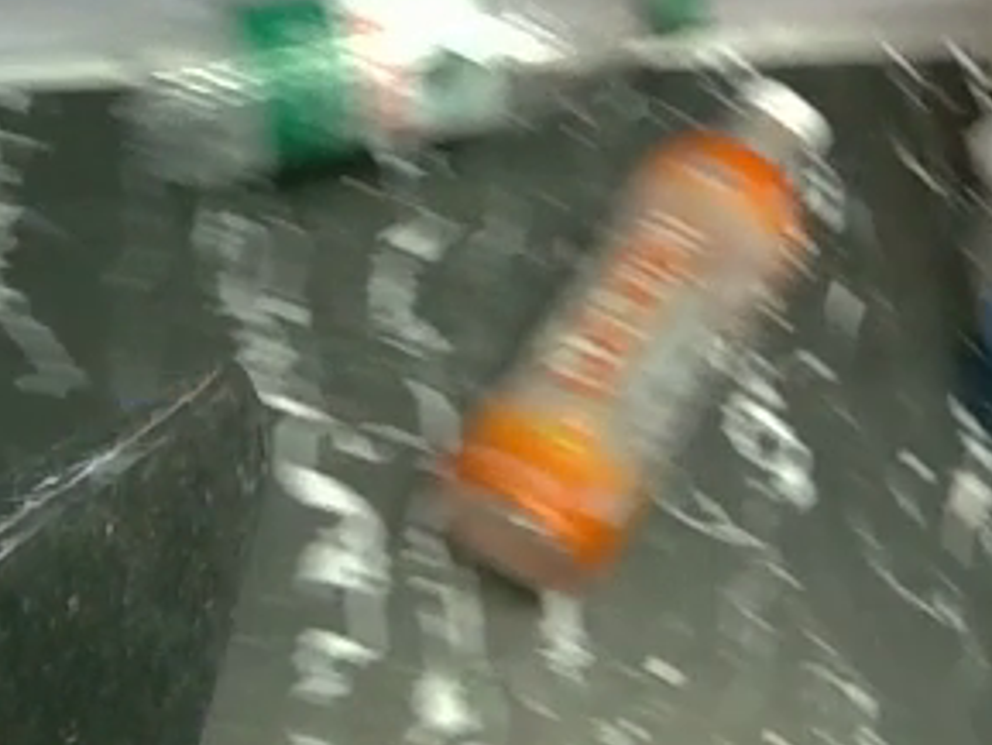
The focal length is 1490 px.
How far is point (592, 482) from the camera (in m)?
0.51
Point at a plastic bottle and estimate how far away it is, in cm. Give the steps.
Pixel: (581, 420)
Edge pixels: (573, 288), (716, 376)
Apparent size = sqrt((716 - 573)^2 + (376 - 288)^2) = 168 px
Real size: about 6.1 cm
Depth = focal length * real size / apparent size = 1490 * 6.1 / 168 = 54.1 cm
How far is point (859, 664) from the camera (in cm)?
56.1
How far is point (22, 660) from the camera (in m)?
0.10
